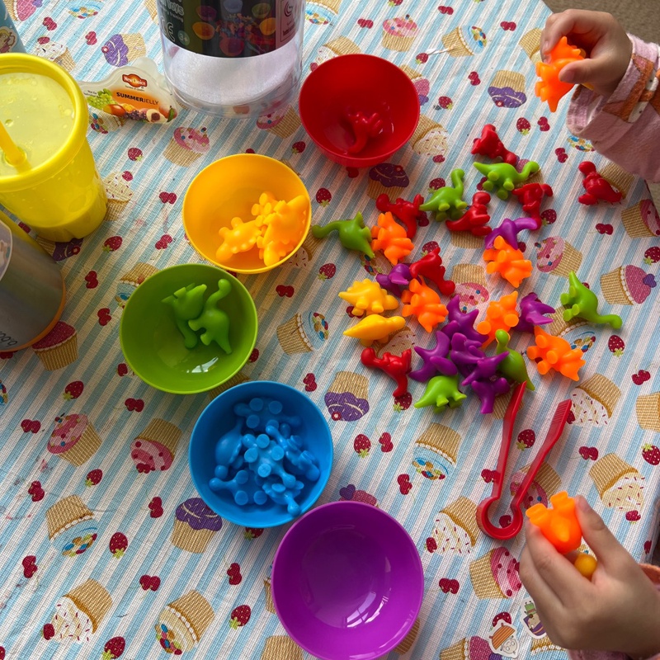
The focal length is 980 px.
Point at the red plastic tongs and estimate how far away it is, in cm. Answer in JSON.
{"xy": [528, 477], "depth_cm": 71.3}
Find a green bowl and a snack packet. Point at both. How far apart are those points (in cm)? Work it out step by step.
Green bowl: pixel (167, 341), depth ≈ 73.4 cm
Snack packet: pixel (134, 93), depth ≈ 76.6 cm
Offset in the image plane ≈ 19.6 cm
Depth offset = 76.6 − 73.4 = 3.2 cm
Total distance = √(offset in the image plane² + depth offset²) = √(19.6² + 3.2²) = 19.9 cm
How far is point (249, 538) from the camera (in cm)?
70.1
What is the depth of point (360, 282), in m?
0.749
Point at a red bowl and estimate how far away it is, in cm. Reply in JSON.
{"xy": [363, 97], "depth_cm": 79.9}
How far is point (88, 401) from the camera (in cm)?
72.0
